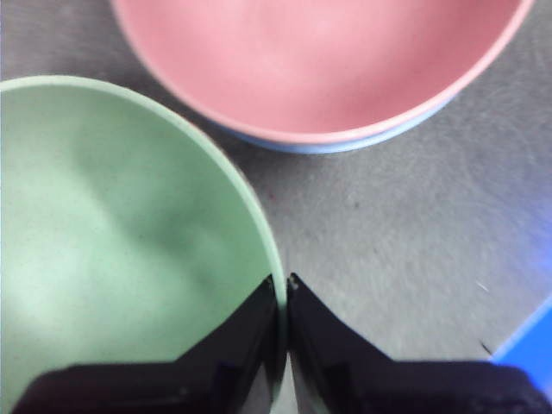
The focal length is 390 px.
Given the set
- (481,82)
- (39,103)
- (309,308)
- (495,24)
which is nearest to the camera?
(309,308)

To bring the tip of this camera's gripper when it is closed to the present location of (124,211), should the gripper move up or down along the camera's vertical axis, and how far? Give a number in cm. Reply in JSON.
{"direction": "up", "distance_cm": 2.5}

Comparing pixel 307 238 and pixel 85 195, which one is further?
pixel 307 238

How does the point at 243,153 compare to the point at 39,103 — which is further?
the point at 243,153

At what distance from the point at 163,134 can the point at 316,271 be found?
0.426 ft

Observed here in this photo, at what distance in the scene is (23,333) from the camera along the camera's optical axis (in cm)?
15.8

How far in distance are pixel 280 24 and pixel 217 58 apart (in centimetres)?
5.2

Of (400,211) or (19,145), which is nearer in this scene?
(19,145)

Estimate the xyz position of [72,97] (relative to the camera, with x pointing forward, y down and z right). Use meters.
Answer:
(0.122, -0.034, -0.065)

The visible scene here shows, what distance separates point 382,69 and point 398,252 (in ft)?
0.333

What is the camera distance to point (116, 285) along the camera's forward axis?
6.60 inches

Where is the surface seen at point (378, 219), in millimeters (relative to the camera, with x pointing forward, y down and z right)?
(229, 7, 56)

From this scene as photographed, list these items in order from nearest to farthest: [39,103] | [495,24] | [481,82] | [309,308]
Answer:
[309,308] → [39,103] → [495,24] → [481,82]

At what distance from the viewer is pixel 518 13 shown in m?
0.144

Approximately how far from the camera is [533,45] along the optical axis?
22.3 cm

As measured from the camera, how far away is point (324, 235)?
0.761 feet

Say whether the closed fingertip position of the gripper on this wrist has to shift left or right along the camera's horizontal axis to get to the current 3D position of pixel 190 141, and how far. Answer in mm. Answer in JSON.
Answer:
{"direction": "left", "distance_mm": 32}

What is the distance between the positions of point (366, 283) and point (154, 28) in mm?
169

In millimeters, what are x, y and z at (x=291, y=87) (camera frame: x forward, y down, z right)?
(211, -65, 5)

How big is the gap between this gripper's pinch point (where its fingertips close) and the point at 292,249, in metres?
0.101

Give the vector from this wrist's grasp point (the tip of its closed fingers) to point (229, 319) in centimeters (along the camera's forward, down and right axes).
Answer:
(-3.5, 0.1, -1.3)

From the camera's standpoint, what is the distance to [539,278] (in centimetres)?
21.6

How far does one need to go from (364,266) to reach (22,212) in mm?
170

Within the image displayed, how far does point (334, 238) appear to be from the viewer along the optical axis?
0.231 meters

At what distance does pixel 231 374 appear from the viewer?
0.066 metres

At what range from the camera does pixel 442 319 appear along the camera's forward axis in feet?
0.727

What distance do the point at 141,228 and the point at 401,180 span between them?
145mm
